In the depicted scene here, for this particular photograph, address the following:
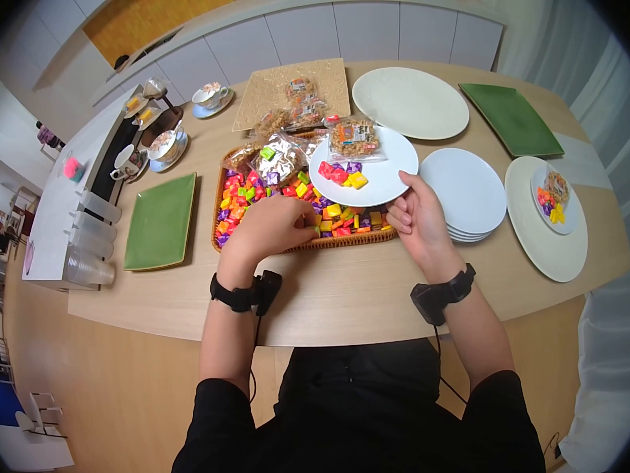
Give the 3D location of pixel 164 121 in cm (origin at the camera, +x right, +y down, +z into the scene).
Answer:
(-54.3, -43.0, 68.7)

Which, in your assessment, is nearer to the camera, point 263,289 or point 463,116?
point 263,289

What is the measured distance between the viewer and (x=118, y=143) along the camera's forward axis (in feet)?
1.906

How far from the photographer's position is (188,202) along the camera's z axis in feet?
1.652

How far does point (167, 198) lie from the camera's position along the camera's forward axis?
520mm

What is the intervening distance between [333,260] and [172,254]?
344mm

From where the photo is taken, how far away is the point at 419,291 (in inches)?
12.11

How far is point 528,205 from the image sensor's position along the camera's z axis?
37.9 centimetres

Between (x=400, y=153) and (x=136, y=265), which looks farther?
(x=136, y=265)

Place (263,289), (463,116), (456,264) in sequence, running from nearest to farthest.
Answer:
(456,264) → (263,289) → (463,116)

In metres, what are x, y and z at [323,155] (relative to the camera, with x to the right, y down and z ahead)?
(0.014, -0.135, 0.387)

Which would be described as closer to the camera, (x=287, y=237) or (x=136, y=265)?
(x=287, y=237)

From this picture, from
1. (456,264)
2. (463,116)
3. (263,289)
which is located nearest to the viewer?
(456,264)

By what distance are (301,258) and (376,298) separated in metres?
0.153

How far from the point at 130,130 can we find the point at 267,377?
4.017 feet

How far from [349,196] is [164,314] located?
471 millimetres

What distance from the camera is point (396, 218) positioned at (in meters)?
0.333

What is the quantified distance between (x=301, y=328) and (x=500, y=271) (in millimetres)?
388

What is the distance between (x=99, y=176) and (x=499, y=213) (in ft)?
3.377

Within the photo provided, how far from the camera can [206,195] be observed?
21.00 inches

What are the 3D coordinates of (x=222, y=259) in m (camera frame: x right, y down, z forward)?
(-0.123, 0.029, 0.308)

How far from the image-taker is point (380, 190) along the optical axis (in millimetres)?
341

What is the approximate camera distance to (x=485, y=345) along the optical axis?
0.841 feet
